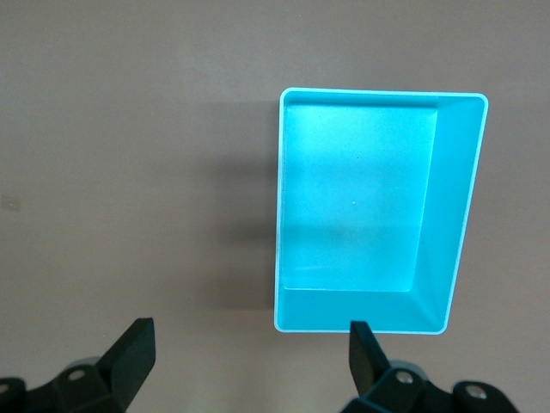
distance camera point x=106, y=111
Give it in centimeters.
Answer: 47.6cm.
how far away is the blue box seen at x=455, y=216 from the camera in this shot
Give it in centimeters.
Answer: 43.7cm.
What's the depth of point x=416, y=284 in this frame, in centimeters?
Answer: 53.6cm.
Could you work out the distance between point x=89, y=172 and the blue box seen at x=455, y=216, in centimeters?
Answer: 52.6cm.
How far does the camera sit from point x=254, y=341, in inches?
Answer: 22.7in.
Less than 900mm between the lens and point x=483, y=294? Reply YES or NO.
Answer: YES.
